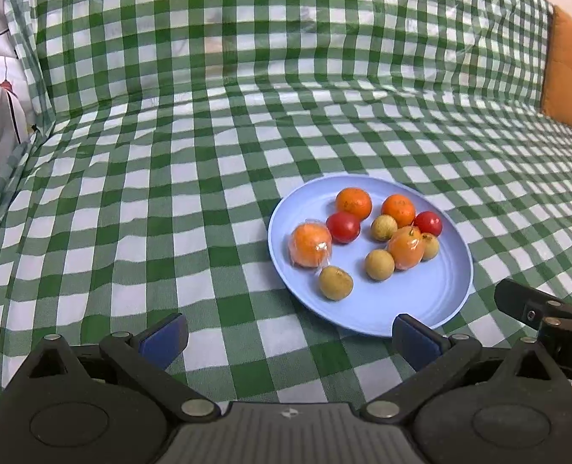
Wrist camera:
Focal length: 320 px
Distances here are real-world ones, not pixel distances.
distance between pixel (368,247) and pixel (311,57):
45.7cm
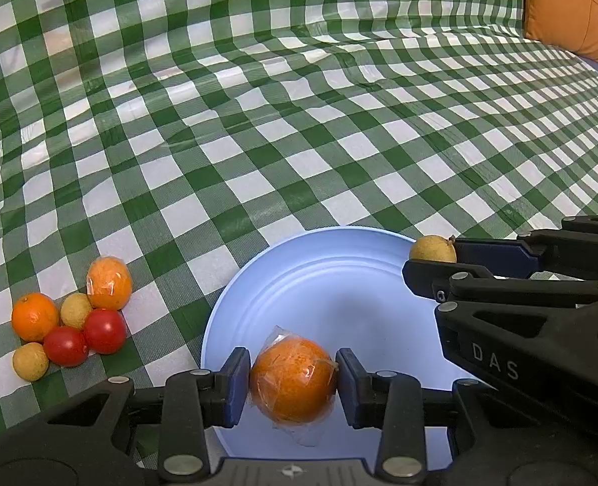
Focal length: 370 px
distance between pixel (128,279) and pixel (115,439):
19.9cm
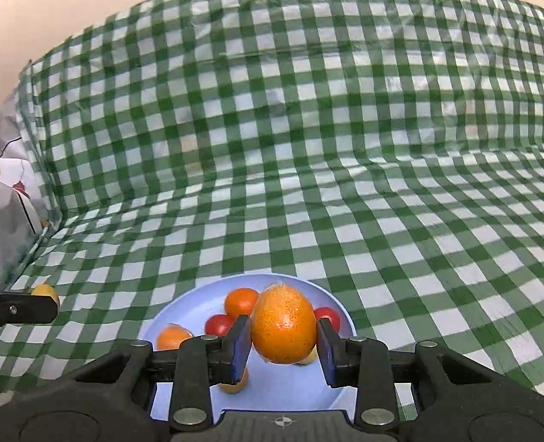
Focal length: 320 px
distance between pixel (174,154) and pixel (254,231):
28.6cm
